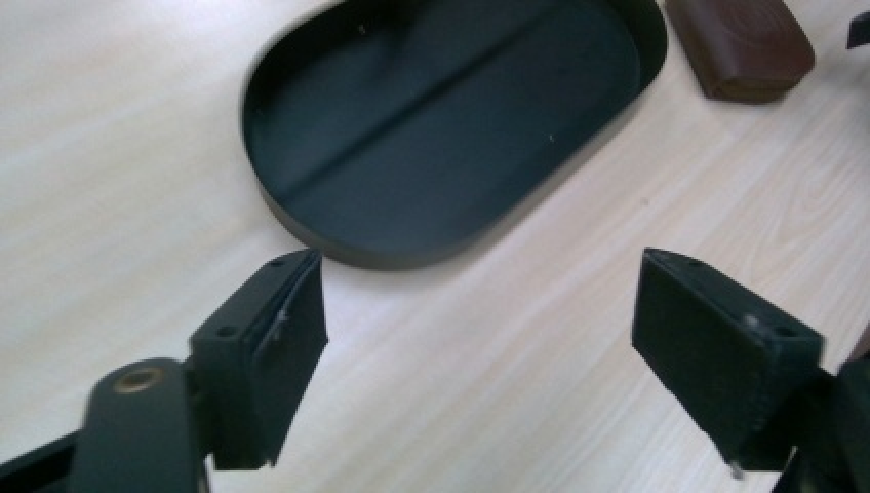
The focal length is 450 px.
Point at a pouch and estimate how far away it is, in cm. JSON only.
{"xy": [741, 42], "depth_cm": 31.2}
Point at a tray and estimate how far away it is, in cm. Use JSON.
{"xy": [452, 114], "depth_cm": 27.6}
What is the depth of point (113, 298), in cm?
20.2
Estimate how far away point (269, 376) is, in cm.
7.0
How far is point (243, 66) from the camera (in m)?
0.26
